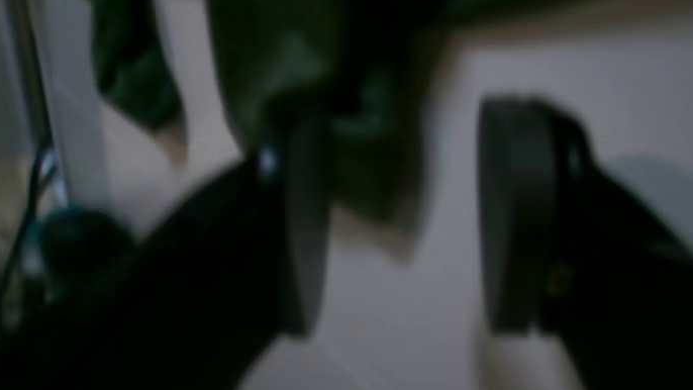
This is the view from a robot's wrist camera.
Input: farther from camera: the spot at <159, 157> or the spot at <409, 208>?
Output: the spot at <159, 157>
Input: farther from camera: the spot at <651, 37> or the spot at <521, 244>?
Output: the spot at <651, 37>
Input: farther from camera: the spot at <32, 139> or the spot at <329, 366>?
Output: the spot at <32, 139>
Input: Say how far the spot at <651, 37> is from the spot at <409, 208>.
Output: 9.3 cm
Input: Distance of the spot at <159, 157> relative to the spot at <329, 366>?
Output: 17.2 cm
